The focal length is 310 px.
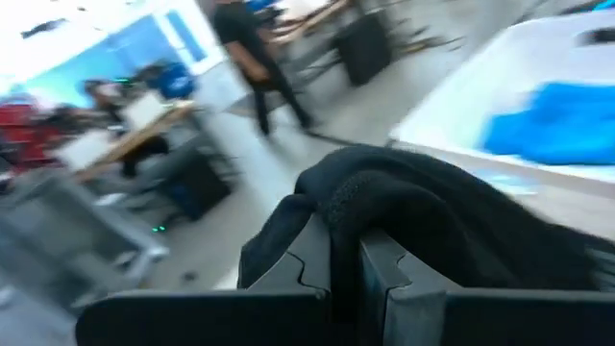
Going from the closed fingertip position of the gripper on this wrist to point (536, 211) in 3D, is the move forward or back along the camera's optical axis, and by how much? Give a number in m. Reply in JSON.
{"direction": "forward", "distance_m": 0.245}

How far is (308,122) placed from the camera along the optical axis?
10.744 ft

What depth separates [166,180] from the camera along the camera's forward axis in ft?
8.34

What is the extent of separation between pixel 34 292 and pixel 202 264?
989 millimetres

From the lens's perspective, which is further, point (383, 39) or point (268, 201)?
point (383, 39)

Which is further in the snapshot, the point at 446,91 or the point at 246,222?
the point at 246,222

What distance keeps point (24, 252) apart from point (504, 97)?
1.85m

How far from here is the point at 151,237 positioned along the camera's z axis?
170.3cm

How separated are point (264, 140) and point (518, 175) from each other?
3.29m

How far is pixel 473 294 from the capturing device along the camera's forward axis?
3.6cm

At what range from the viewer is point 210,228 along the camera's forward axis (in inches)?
100.76

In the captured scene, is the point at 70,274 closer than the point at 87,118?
Yes

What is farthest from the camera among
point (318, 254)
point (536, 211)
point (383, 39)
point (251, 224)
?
point (383, 39)

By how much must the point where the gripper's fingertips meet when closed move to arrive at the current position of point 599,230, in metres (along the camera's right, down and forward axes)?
(0.284, 0.036, 0.203)

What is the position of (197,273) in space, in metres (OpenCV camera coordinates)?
(-0.782, 0.677, 2.161)

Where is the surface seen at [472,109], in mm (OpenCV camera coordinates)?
(288, -119, 548)

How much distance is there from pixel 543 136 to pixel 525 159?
5.1 cm

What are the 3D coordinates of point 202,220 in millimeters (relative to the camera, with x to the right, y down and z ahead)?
(-941, 388, 2724)

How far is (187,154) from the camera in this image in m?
2.59

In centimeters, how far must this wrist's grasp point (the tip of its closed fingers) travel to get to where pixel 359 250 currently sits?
3.0

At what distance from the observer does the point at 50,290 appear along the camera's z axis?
1.37m

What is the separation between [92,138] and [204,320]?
2.76 meters

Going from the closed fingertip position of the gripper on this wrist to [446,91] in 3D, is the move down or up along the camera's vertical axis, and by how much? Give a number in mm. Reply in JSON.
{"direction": "up", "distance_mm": 161}

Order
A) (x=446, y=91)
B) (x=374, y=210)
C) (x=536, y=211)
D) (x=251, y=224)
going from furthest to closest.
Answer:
1. (x=251, y=224)
2. (x=446, y=91)
3. (x=536, y=211)
4. (x=374, y=210)

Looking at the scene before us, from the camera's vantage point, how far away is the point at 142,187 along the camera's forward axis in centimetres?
250.6

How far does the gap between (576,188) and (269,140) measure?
326.2 centimetres

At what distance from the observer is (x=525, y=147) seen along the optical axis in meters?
0.46
